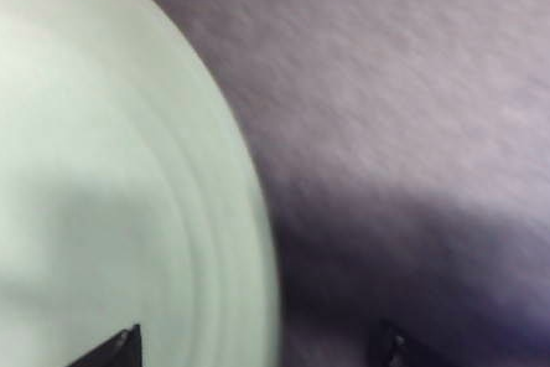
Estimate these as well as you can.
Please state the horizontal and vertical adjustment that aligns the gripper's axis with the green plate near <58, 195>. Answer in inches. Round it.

Left: 2 inches and up: 1 inch

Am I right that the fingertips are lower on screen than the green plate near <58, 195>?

Yes

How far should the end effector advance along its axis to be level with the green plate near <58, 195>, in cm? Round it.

Approx. 4 centimeters

